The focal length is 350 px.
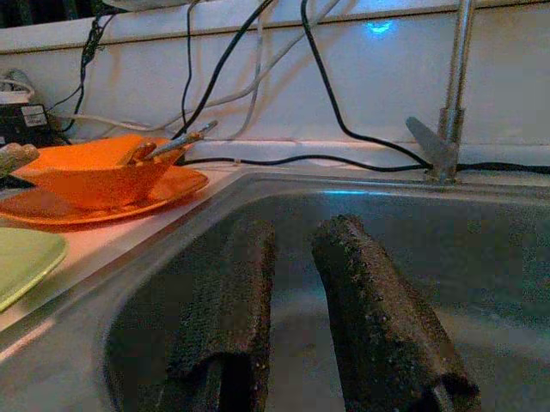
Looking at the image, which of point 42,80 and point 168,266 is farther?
point 42,80

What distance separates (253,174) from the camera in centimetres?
48.5

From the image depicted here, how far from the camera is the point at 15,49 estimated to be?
63.9cm

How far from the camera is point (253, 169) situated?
509 millimetres

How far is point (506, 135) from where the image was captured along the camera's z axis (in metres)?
0.433

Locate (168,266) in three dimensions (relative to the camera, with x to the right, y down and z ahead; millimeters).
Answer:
(-86, 52, 281)

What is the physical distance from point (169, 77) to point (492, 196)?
0.478 meters

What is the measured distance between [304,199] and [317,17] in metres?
0.225

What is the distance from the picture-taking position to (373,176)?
0.460m

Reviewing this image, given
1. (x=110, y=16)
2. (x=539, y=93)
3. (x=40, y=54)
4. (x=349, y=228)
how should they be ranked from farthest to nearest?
(x=40, y=54) → (x=110, y=16) → (x=539, y=93) → (x=349, y=228)

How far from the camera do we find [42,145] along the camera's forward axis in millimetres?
624

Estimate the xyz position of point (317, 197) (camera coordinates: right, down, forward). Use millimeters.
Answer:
(55, -5, 430)

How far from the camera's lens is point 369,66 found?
446 millimetres

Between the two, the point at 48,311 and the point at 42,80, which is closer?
the point at 48,311

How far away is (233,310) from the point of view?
6.2 centimetres

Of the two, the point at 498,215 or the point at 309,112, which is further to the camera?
the point at 309,112

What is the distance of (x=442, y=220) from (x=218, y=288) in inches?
15.20

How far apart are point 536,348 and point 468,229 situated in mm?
150

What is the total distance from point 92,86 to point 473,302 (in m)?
0.676

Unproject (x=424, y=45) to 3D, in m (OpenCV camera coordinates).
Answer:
(0.184, -0.192, 0.419)

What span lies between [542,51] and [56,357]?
0.529 m

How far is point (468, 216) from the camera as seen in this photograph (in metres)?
0.383

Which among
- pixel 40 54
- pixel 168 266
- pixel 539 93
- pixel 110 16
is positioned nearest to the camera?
pixel 168 266
